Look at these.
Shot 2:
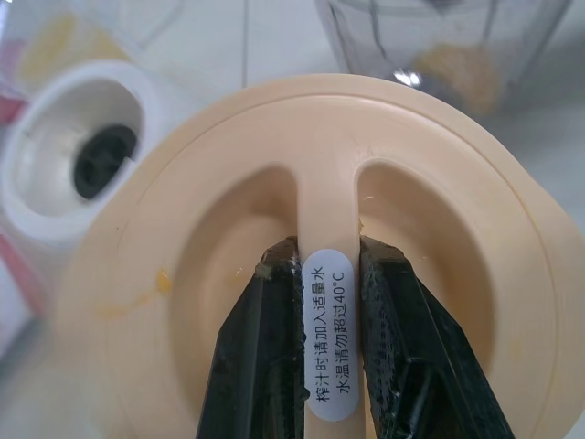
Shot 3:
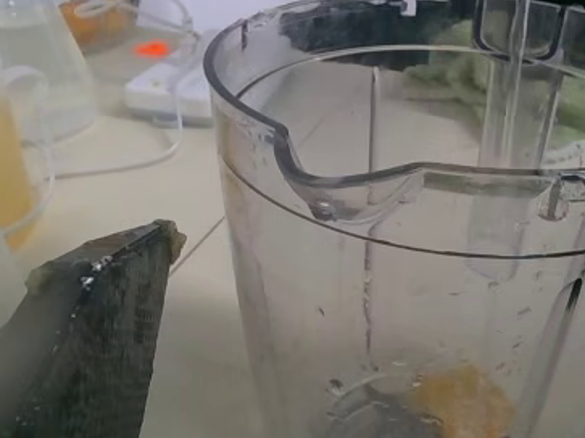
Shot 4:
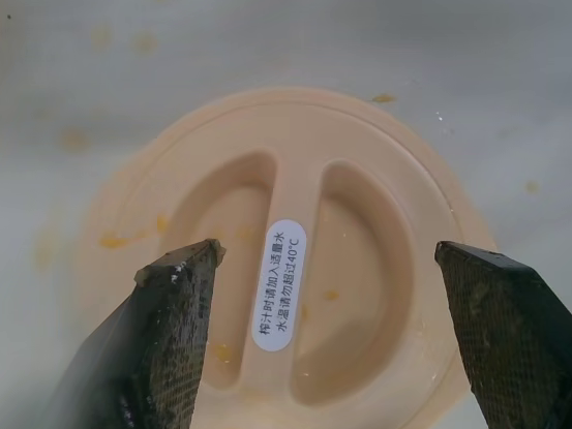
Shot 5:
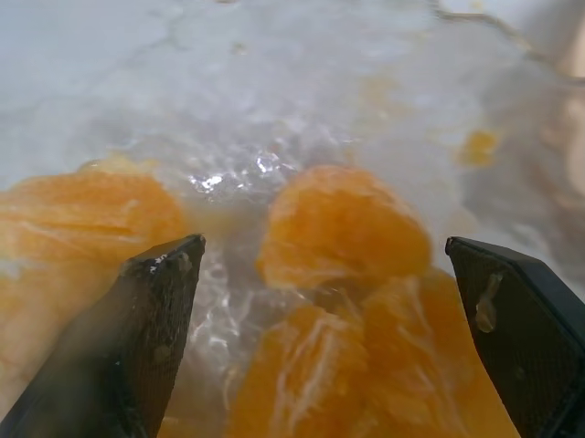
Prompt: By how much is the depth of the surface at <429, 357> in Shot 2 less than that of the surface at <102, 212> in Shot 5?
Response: 3.5 centimeters

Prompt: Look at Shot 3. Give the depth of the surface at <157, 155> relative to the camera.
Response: 49.4 centimeters

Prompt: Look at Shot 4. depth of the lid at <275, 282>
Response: 12.5 centimeters

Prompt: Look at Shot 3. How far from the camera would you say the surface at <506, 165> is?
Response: 21.1 centimeters

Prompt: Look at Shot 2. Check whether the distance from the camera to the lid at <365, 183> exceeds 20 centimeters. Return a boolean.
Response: false

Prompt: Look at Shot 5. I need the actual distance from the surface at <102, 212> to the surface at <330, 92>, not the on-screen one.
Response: 9.3 centimeters

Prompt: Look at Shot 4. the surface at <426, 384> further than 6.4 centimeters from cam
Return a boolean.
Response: true

